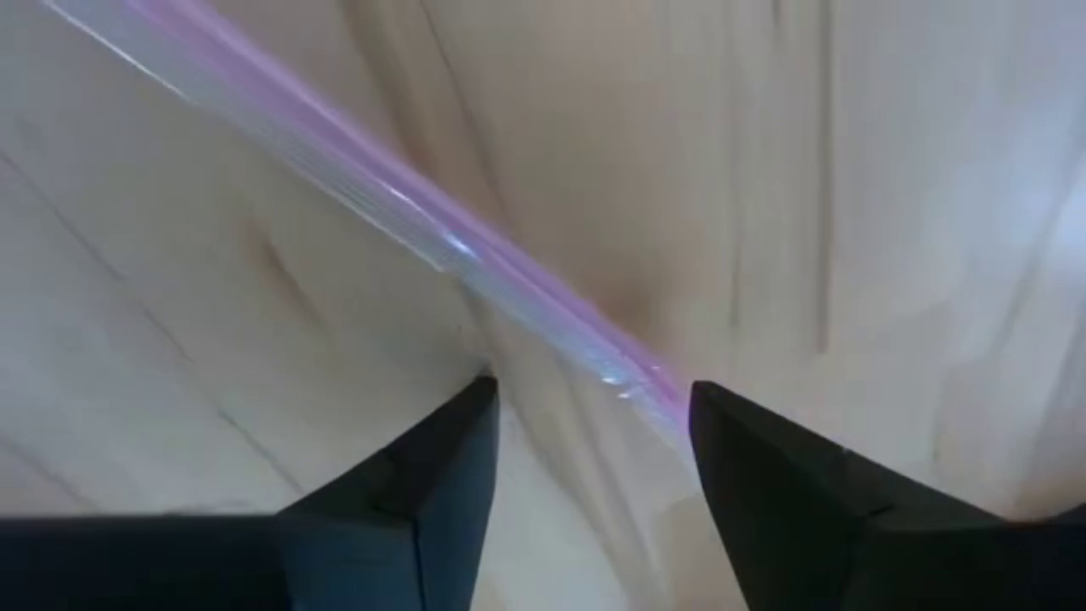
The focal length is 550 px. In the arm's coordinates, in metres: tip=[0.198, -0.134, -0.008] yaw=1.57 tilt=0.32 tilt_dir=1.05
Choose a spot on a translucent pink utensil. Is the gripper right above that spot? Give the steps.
Translucent pink utensil: at (365, 189)
Going straight down, the gripper lands at: (597, 401)
Gap right in the image: about -0.037 m
Gap up in the image: about 0.047 m
Image right, in the arm's axes = (cos(yaw), sin(yaw)) = (cos(1.57), sin(1.57)) = (0.001, 1.000)
Image up, in the arm's axes = (-sin(yaw), cos(yaw)) = (-1.000, 0.001)
Move = gap right * image right + gap up * image up = -0.037 * (0.001, 1.000) + 0.047 * (-1.000, 0.001) = (-0.047, -0.037) m
Goal = tip + move = (0.198, -0.134) + (-0.047, -0.037) = (0.151, -0.171) m
Length of the move = sqrt((-0.047)^2 + (-0.037)^2) = 0.060 m
Lined up (within 0.02 m)? 0.060 >= 0.02, so no
